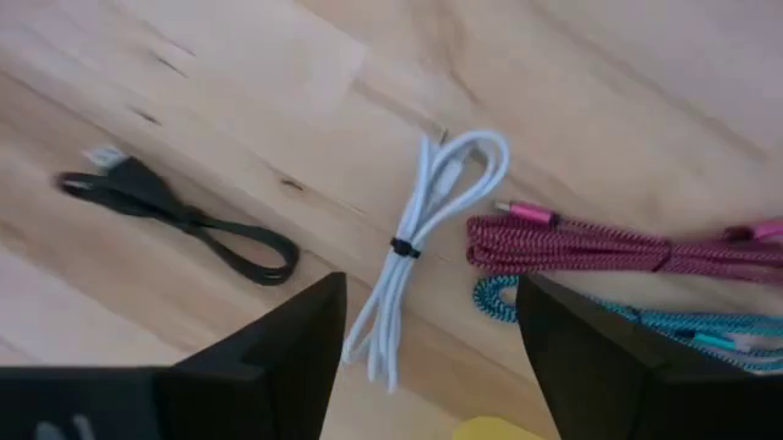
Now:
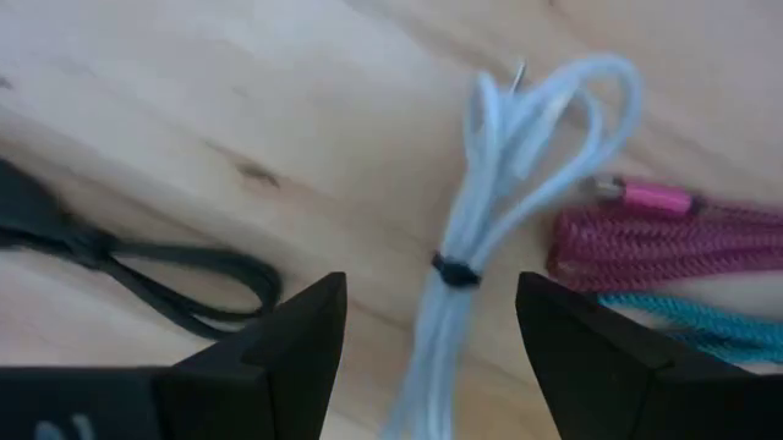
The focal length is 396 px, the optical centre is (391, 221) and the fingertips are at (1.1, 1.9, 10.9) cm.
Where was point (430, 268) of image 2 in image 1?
[389, 246]
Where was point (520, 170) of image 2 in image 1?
[444, 190]
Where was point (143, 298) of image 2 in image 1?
[215, 254]
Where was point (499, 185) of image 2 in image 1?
[431, 198]
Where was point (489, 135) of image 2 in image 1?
[423, 168]
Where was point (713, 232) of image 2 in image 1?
[565, 237]
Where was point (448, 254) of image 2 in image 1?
[399, 238]
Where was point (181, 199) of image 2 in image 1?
[244, 196]
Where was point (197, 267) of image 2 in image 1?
[249, 238]
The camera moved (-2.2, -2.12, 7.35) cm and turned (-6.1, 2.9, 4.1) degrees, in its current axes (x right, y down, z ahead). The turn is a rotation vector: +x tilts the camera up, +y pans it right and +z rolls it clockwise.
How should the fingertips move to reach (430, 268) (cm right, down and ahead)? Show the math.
Match in image 1: (389, 246)
Lens distortion: small
Corrected for the turn = (389, 246) rotated by (6.1, -2.9, -4.1) degrees = (369, 205)
Shift in y = 205 - 268 = -63 px
Pixels from centre = 205 - 221 = -16 px
Depth = (focal length * move down - pixels from centre * move ahead) / shift = (396 * (-2.12) - (-16) * 7.35) / (-63) = (-839.52 - (-117.6)) / (-63) = -721.92 / (-63) = 11.5 cm
Right of the camera = (x - centre x) * depth / focal length = (430 - 391) * 11.5 / 396 = 1.1 cm
Down from the camera = (y - centre y) * depth / focal length = (268 - 221) * 11.5 / 396 = 1.4 cm
From the fingertips = (right, down, depth) - fingertips = (1.1, 1.4, 11.5) - (1.1, 1.9, 10.9) = (0.0, -0.5, 0.6) cm
Between the fingers? maybe
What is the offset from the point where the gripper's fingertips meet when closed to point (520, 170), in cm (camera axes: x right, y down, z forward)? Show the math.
Match in image 1: (444, 190)
Lens distortion: small
Corrected for the turn = (444, 190) rotated by (6.1, -2.9, -4.1) degrees = (420, 144)
Shift in x = 420 - 520 = -100 px
Pixels from centre = 420 - 391 = 29 px
Depth = (focal length * move right - pixels from centre * move ahead) / shift = (396 * (-2.2) - 29 * 7.35) / (-100) = (-871.2 - 213.15) / (-100) = -1084.35 / (-100) = 10.8 cm
Right of the camera = (x - centre x) * depth / focal length = (520 - 391) * 10.8 / 396 = 3.5 cm
Down from the camera = (y - centre y) * depth / focal length = (170 - 221) * 10.8 / 396 = -1.4 cm
From the fingertips = (right, down, depth) - fingertips = (3.5, -1.4, 10.8) - (1.1, 1.9, 10.9) = (2.4, -3.3, -0.1) cm
Between the fingers? no
